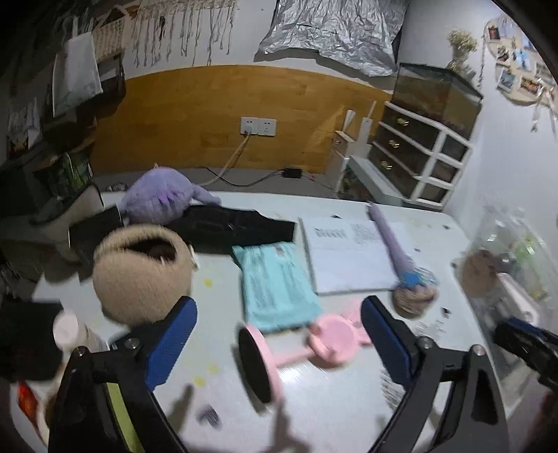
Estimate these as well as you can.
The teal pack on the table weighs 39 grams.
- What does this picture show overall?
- A cluttered white tabletop holds a fuzzy beige item, a teal pack, pink pieces and other objects, with a wooden panel and a small white drawer unit behind it and dark gripper fingers in the foreground.
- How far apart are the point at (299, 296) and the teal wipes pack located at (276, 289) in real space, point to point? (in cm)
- About 3.3cm
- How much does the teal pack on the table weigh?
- The teal pack weighs 39 grams.
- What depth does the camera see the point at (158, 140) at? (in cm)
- About 88.3cm
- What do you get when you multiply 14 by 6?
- Eighty-four (84)
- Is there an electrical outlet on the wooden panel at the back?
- Yes, a white outlet is mounted on the wooden panel.
